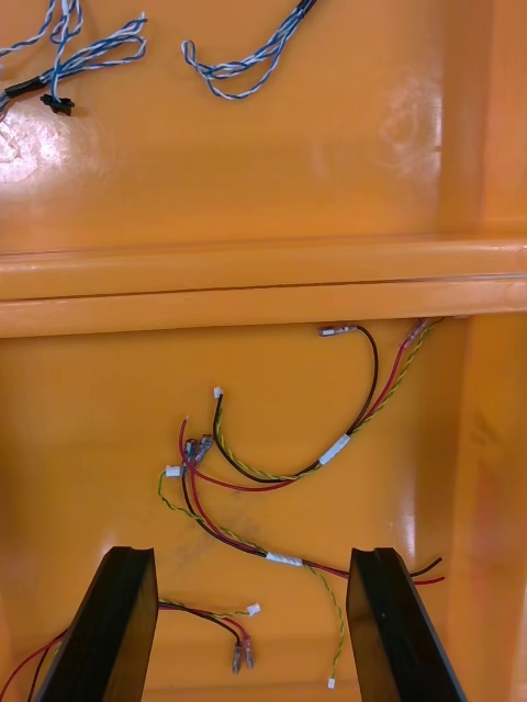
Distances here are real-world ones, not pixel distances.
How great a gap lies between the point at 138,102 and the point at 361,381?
0.631 ft

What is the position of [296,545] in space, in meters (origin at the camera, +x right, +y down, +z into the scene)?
(0.028, 0.127, 0.280)

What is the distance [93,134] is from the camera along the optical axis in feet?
0.722

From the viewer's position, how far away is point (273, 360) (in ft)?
0.826

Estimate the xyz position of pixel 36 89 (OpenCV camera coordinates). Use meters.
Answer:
(-0.108, -0.130, 0.213)

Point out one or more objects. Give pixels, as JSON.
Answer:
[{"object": "red-and-yellow cables", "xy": [279, 478]}]

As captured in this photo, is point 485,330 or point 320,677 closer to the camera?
point 485,330

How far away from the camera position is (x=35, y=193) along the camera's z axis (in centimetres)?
22.6

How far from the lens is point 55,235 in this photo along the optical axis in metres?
0.232

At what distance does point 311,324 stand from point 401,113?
11.9 centimetres

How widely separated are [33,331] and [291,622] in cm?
25.3

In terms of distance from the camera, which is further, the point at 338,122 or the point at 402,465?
the point at 402,465

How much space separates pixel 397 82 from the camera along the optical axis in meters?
0.220

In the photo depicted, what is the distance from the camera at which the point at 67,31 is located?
207mm

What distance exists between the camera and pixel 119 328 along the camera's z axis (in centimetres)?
18.1

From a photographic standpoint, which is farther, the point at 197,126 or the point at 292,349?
the point at 292,349

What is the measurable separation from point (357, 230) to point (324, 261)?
7.1 centimetres

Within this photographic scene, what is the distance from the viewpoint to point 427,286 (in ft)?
0.588
